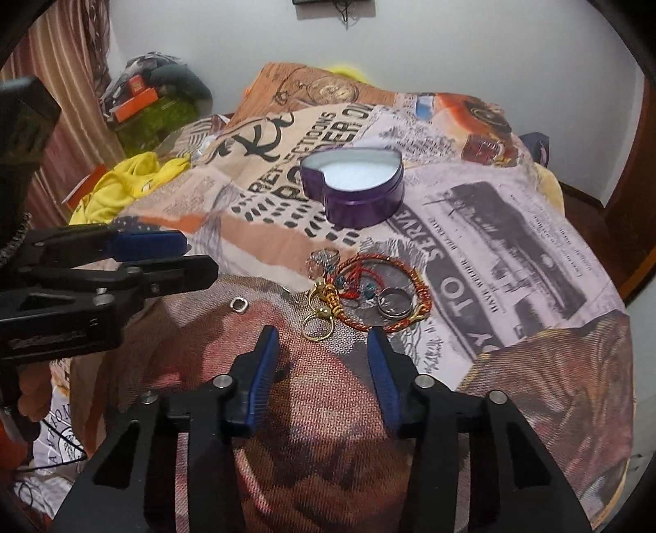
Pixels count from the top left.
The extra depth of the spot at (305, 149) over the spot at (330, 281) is 13.6 centimeters.
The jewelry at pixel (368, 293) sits 15.6 centimeters from the camera.
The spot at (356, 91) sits 51.2 centimeters from the camera.
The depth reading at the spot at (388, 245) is 17.9 centimeters.
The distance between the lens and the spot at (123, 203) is 45.0 centimeters.
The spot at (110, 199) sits 42.5 centimeters from the camera.
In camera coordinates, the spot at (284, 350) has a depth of 13.3 centimeters.
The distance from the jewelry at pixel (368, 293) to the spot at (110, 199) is 61.3 centimeters.
